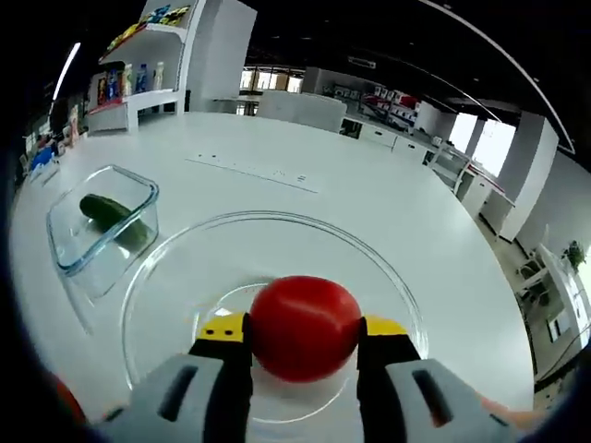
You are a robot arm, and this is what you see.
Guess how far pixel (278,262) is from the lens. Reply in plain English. That's 7.4 inches.
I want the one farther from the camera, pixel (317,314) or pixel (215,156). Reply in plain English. Pixel (215,156) sits farther back.
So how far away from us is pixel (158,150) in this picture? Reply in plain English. Looks like 14.1 inches.
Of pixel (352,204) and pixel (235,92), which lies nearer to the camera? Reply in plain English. That's pixel (352,204).
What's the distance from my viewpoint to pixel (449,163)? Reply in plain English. About 71.3 inches from the camera.
